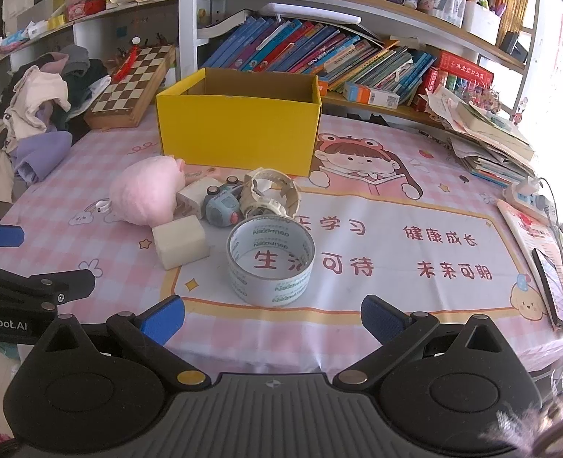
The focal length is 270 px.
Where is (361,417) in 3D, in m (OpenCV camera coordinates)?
(0.015, 0.035, 0.041)

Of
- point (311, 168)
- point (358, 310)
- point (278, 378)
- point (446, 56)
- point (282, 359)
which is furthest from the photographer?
point (446, 56)

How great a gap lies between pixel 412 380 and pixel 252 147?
14.61 inches

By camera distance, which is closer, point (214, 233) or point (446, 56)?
point (214, 233)

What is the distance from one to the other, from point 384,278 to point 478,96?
721mm

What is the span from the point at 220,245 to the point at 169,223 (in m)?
0.062

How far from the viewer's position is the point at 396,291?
27.9 cm

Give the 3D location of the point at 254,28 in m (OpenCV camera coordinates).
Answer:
(-0.064, -0.522, 0.573)

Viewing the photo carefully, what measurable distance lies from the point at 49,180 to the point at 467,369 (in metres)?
0.581

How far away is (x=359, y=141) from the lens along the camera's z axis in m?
0.544

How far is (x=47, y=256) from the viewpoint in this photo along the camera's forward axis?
0.838 feet

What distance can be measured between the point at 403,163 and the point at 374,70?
323 millimetres

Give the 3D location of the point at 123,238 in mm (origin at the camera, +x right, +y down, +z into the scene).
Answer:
(-191, 11, 293)

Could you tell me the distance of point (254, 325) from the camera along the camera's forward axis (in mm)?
237

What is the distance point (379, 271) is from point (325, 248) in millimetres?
69

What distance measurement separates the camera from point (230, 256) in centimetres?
23.8

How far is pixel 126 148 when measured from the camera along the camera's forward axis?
45.2 centimetres

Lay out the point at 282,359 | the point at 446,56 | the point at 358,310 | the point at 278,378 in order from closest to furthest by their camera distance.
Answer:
1. the point at 278,378
2. the point at 282,359
3. the point at 358,310
4. the point at 446,56

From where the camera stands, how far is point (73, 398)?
0.036 m

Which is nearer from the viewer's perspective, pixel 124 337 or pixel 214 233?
pixel 124 337

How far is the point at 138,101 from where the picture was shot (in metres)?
0.496

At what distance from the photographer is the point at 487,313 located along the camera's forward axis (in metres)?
0.260

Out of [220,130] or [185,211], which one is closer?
[185,211]
